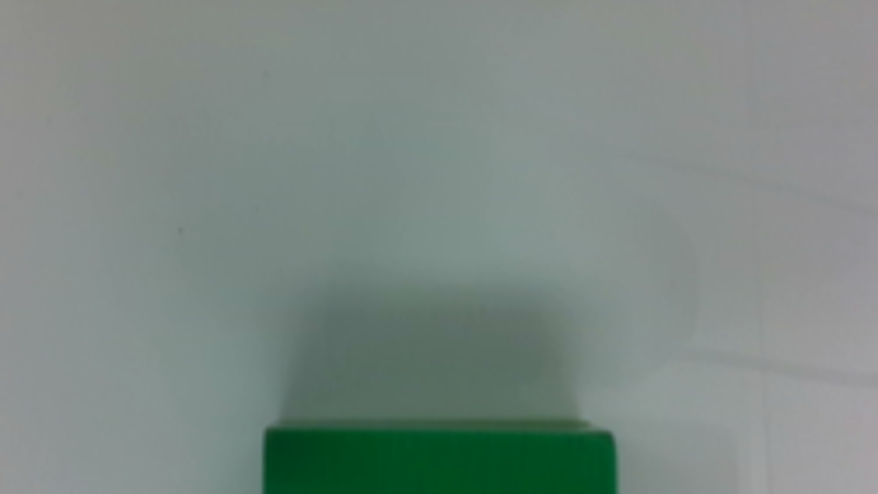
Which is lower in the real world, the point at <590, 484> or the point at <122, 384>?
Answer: point at <122, 384>
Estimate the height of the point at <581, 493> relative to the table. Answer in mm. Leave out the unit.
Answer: 26
